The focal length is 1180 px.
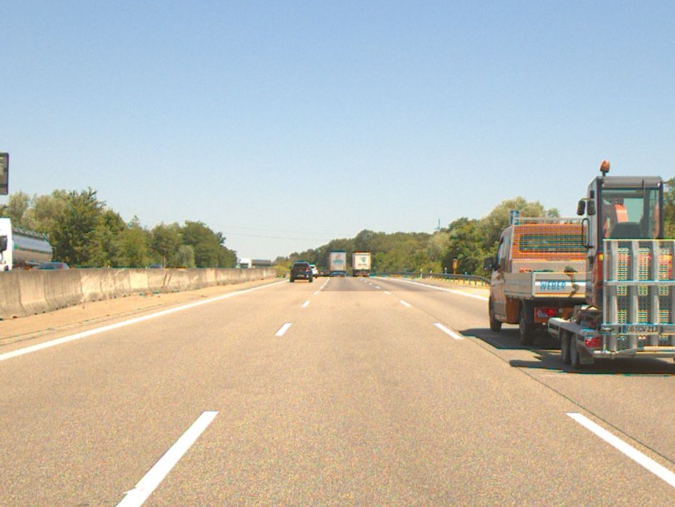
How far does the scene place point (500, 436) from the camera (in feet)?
34.4

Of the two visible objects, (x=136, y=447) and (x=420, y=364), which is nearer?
(x=136, y=447)

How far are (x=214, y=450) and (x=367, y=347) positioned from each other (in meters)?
11.6

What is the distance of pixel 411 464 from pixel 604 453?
1657 millimetres

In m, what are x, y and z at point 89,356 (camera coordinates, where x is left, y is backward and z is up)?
(3.95, -19.01, -1.57)

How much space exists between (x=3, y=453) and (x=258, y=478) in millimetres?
2277

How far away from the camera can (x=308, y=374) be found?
53.1 feet

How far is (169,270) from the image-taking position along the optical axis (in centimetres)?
6030

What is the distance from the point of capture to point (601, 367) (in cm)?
1600

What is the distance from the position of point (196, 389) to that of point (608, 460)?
6217 millimetres

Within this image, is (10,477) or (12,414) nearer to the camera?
(10,477)

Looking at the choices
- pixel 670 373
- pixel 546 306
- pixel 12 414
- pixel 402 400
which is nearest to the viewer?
pixel 12 414

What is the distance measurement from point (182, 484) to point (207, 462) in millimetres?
810

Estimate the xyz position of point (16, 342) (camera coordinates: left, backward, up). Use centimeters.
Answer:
(588, -2192, -156)

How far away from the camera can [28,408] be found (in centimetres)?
1213

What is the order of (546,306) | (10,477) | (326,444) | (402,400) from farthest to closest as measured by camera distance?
(546,306), (402,400), (326,444), (10,477)

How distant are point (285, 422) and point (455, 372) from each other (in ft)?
17.9

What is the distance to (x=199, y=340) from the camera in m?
23.1

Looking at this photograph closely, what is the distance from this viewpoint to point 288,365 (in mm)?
17483

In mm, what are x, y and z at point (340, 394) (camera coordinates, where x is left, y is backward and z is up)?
(-41, -13829, -1567)

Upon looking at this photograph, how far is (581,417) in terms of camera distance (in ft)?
38.4

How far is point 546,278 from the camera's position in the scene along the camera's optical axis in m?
19.9

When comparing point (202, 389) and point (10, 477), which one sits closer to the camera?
point (10, 477)
